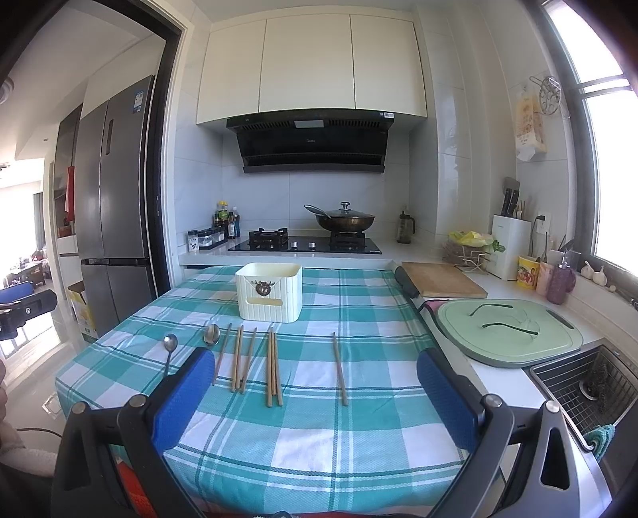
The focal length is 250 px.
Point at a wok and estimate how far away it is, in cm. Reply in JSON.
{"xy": [344, 220], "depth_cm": 116.6}
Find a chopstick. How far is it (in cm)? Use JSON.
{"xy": [344, 394], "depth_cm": 37.6}
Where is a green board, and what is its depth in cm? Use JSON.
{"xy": [499, 333], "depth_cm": 38.2}
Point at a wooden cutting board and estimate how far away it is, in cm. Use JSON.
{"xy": [433, 279], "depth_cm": 70.0}
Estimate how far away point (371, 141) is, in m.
1.230
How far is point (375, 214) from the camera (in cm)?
152.6
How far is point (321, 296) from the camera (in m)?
0.793
